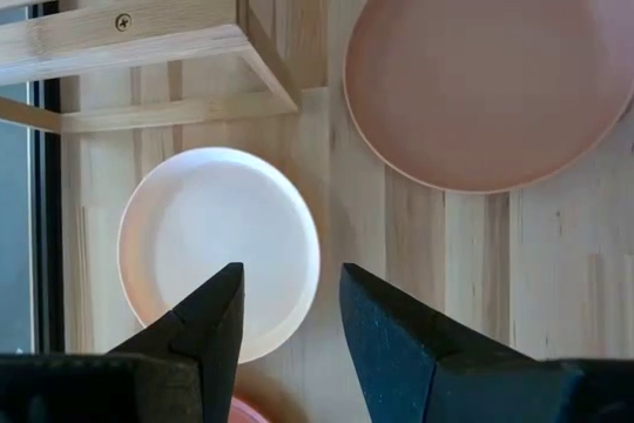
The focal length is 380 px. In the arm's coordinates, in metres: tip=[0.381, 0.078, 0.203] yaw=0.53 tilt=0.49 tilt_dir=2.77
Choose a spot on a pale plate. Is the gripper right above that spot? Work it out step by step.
Pale plate: pixel (216, 213)
Going straight down, the gripper lands at: (357, 245)
Error right in the image ≈ -0.122 m
Error up in the image ≈ 0.029 m
Image right, in the arm's axes = (cos(yaw), sin(yaw)) = (cos(0.53), sin(0.53)) = (0.863, 0.506)
Image up, in the arm's axes = (-sin(yaw), cos(yaw)) = (-0.506, 0.863)
Move = error right × image right + error up × image up = -0.122 × (0.863, 0.506) + 0.029 × (-0.506, 0.863) = (-0.120, -0.037) m
Goal = tip + move = (0.381, 0.078) + (-0.120, -0.037) = (0.261, 0.041) m
Length of the move = √((-0.120)² + (-0.037)²) = 0.126 m
Lined up (within 0.02 m)? 0.126 ≥ 0.02, so no
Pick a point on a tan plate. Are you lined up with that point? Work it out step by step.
Tan plate: pixel (490, 86)
Going straight down, the gripper lands at: (357, 245)
Error right in the image ≈ 0.099 m
Error up in the image ≈ 0.119 m
Image right, in the arm's axes = (cos(yaw), sin(yaw)) = (cos(0.53), sin(0.53)) = (0.863, 0.506)
Image up, in the arm's axes = (-sin(yaw), cos(yaw)) = (-0.506, 0.863)
Move = error right × image right + error up × image up = 0.099 × (0.863, 0.506) + 0.119 × (-0.506, 0.863) = (0.025, 0.153) m
Goal = tip + move = (0.381, 0.078) + (0.025, 0.153) = (0.406, 0.231) m
Length of the move = √(0.025² + 0.153²) = 0.155 m
Lined up (within 0.02 m)? 0.155 ≥ 0.02, so no
